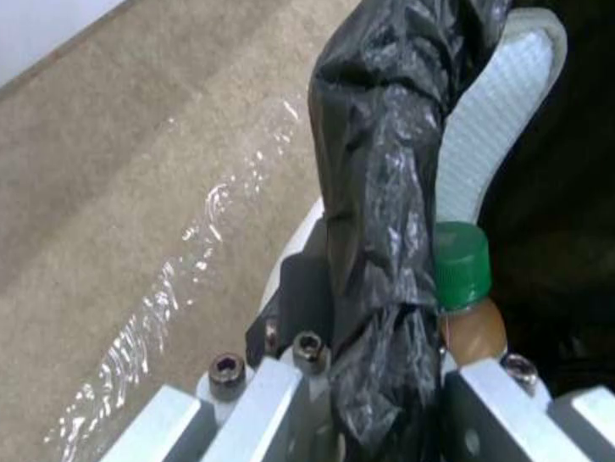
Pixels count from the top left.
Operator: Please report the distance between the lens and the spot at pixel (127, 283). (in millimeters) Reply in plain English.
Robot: That's 422 millimetres.
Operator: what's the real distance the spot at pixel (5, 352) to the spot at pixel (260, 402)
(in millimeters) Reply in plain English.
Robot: Somewhere around 389 millimetres.
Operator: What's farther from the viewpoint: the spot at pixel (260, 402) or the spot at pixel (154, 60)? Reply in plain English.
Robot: That's the spot at pixel (154, 60).
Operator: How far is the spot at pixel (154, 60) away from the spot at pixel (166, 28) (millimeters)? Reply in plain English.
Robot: Close to 49 millimetres.
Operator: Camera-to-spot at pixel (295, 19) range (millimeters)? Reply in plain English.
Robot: Looks like 658 millimetres.
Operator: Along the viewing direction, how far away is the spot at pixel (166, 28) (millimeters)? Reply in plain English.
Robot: It's about 563 millimetres away.
